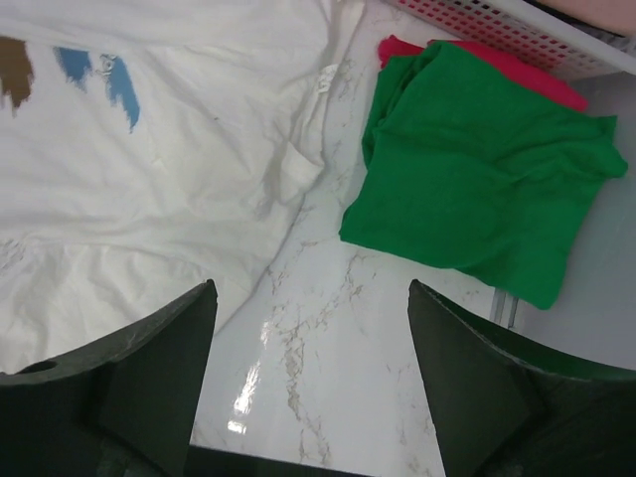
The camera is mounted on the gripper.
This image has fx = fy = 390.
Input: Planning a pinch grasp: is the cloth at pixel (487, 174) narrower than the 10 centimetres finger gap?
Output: Nope
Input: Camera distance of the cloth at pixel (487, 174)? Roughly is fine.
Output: Approx. 35 centimetres
